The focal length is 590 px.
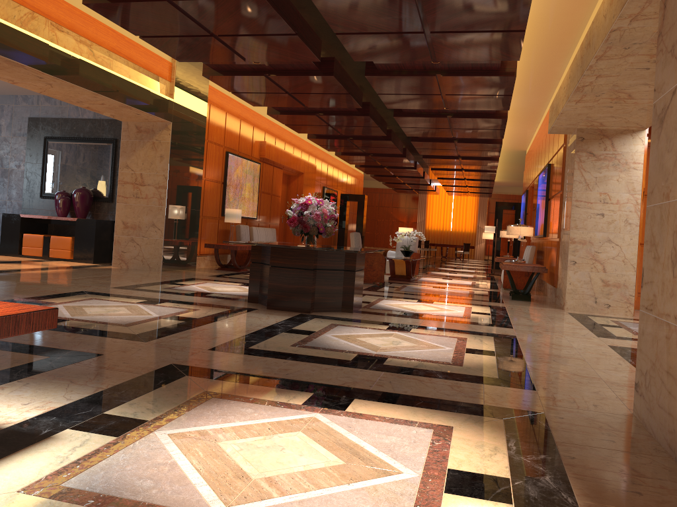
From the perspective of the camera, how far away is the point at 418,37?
689 centimetres

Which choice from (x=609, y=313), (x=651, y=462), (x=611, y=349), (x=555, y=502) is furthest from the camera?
(x=609, y=313)

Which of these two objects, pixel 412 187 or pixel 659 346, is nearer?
pixel 659 346

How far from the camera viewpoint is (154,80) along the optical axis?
1024cm

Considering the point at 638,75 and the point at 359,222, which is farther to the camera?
the point at 359,222

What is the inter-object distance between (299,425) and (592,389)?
2180mm

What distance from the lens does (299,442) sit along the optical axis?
254 centimetres

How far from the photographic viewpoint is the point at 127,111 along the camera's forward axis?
9.89 metres

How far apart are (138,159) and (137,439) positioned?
916 centimetres

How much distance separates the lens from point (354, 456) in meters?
2.42

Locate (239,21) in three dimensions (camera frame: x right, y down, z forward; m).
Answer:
(-1.14, -2.41, 6.75)

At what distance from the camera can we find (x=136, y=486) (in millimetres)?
2011

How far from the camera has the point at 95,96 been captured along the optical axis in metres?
8.83

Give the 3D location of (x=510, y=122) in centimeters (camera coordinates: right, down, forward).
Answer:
(457, -286, 1556)

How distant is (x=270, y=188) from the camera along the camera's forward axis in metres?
15.9

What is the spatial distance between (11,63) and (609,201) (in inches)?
328

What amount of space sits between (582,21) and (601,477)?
7.58 m

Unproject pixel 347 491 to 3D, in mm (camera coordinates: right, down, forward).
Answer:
(32, 933, 2088)

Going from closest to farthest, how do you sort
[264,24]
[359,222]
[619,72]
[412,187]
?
[619,72] < [264,24] < [359,222] < [412,187]

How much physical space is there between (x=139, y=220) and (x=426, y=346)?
24.3 feet

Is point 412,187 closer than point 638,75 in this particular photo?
No

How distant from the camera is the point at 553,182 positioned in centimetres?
1099

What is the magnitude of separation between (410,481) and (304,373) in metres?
1.63
